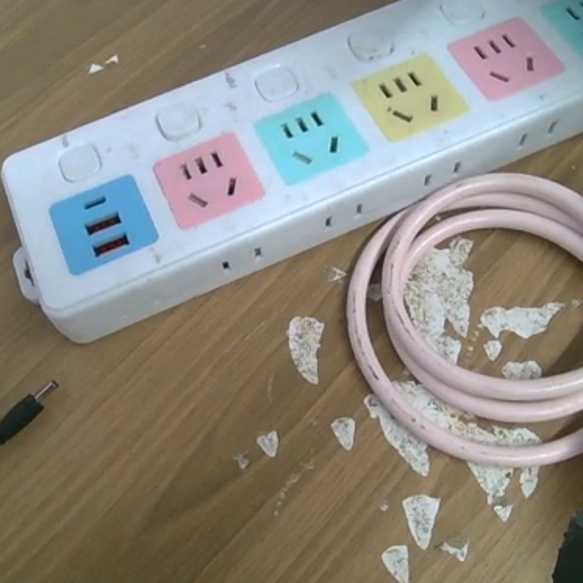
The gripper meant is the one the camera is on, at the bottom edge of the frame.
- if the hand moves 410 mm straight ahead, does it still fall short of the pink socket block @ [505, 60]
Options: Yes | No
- No
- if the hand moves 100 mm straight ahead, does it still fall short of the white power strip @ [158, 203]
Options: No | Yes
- Yes
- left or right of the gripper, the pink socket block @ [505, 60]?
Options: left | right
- right
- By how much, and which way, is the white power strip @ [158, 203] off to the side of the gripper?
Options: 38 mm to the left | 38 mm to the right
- 38 mm to the left
